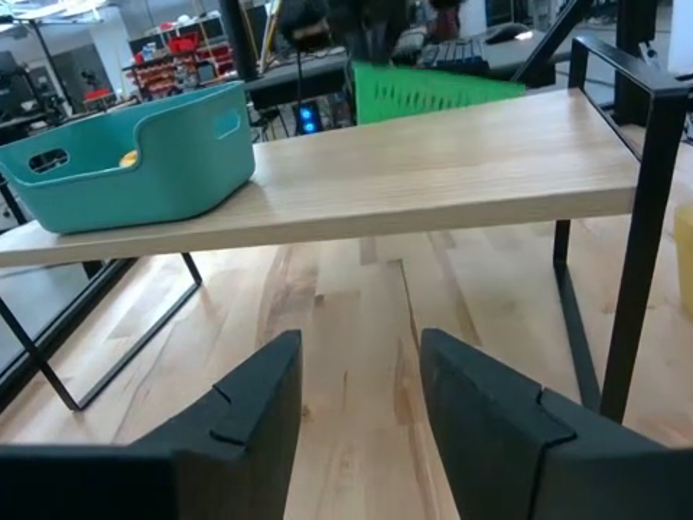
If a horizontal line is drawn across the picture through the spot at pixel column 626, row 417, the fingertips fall above it.
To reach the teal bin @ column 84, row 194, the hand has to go left.
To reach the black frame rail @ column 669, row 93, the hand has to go right.
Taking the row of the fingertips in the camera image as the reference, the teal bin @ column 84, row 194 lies above it.
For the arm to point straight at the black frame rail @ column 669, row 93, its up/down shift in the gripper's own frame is 5.6 cm up.
